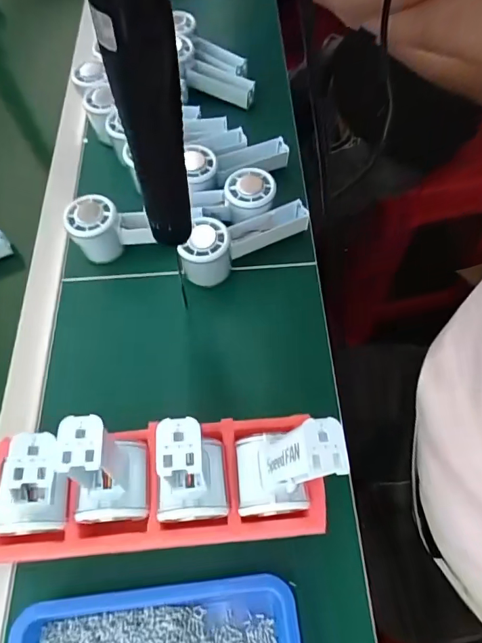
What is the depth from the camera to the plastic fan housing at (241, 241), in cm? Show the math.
Edges: (182, 272), (300, 200)
Real span parallel to the image plane ≈ 15.2 cm
Span in pixels = sqrt((300 - 182)^2 + (272 - 200)^2) = 138 px
Focal length ≈ 440 px
Depth = focal length * real span / span in pixels = 440 * 15.2 / 138 = 48.5 cm
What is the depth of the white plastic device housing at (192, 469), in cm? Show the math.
Edges: (190, 417), (190, 521)
Real span parallel to the image plane ≈ 7.4 cm
Span in pixels = 521 - 417 = 104 px
Depth = focal length * real span / span in pixels = 440 * 7.4 / 104 = 31.3 cm
